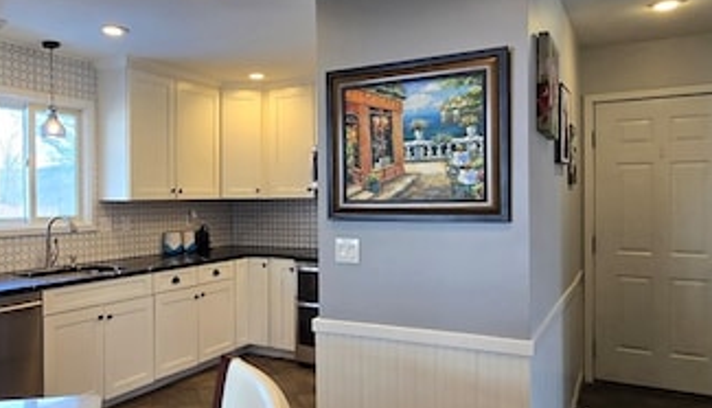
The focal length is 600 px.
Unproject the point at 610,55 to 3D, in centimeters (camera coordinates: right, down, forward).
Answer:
(169, -103, 454)

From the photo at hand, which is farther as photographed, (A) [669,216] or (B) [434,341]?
(A) [669,216]

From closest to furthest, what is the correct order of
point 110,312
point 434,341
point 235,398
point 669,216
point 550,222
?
point 235,398 → point 434,341 → point 550,222 → point 110,312 → point 669,216

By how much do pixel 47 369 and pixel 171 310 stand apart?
1106 millimetres

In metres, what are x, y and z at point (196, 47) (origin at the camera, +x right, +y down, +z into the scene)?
(-1.10, -1.07, 3.91)

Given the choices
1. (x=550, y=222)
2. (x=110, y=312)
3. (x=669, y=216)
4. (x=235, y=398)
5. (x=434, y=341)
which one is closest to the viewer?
(x=235, y=398)

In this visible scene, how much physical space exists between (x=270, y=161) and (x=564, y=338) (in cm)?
277

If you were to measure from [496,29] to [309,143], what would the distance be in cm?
281

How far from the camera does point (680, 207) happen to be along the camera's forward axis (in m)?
4.44

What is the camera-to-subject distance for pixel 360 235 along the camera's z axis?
270 centimetres

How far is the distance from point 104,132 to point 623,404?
3.98 meters

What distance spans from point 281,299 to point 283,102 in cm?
171

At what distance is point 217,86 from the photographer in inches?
199

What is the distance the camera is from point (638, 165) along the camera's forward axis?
4526 millimetres

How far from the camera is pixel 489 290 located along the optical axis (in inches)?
97.7

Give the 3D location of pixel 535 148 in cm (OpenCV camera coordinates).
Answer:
(69, -23, 260)

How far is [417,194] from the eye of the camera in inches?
101

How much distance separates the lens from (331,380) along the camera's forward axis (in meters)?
2.76

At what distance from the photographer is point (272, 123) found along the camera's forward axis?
523cm

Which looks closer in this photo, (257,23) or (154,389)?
(257,23)

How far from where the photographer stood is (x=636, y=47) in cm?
448

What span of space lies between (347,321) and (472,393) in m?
0.58

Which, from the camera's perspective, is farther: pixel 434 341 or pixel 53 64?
pixel 53 64
